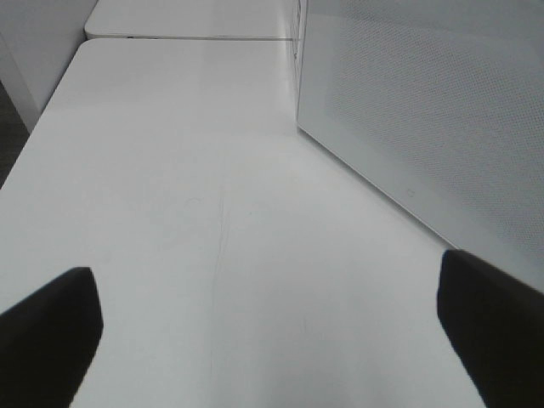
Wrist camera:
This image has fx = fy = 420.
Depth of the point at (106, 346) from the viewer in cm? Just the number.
36.4
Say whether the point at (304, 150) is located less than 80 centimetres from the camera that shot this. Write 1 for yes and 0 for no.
1
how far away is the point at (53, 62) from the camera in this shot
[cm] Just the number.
61.7
